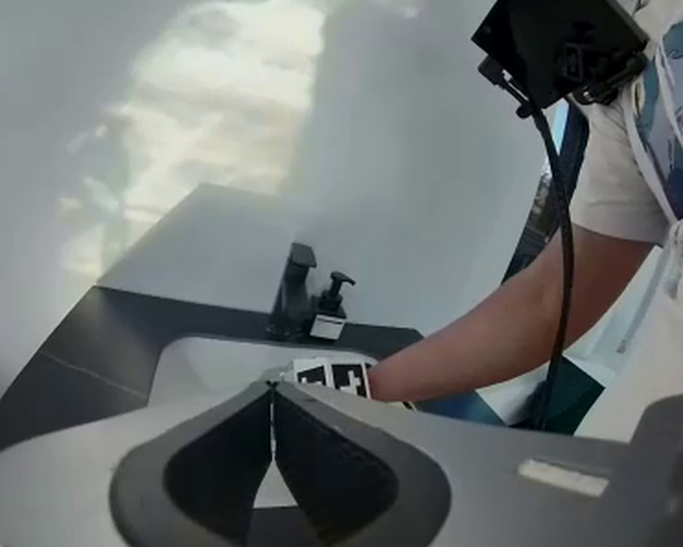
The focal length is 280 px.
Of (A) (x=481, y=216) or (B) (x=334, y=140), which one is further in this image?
(A) (x=481, y=216)

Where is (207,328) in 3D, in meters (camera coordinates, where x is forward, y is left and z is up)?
(0.484, 0.251, -0.110)

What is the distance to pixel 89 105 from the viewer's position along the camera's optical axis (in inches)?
12.16

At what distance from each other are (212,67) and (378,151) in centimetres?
36.2

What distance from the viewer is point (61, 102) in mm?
281

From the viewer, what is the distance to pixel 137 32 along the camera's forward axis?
0.293m

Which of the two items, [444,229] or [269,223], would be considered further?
[444,229]

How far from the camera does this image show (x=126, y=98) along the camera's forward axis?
0.334m

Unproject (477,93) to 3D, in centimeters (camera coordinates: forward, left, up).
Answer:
(57.8, -34.3, 41.2)

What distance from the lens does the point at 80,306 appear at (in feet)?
1.190

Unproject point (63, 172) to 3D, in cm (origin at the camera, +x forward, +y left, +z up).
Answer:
(33.1, 50.7, 18.6)

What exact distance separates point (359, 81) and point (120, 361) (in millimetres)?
651

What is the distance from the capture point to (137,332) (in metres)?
0.387

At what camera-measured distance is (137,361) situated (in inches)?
13.22

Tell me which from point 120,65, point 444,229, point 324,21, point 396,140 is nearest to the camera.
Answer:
point 120,65

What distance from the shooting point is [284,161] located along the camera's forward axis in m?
0.494

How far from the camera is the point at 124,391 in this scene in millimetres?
283

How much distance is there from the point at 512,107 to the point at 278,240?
68.7 cm

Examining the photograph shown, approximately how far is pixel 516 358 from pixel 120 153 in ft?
2.157

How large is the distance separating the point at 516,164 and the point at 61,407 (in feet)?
3.425

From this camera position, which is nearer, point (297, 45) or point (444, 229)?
point (297, 45)

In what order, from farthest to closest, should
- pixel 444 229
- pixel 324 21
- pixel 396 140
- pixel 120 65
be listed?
pixel 444 229 → pixel 396 140 → pixel 324 21 → pixel 120 65

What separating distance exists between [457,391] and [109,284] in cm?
63.5
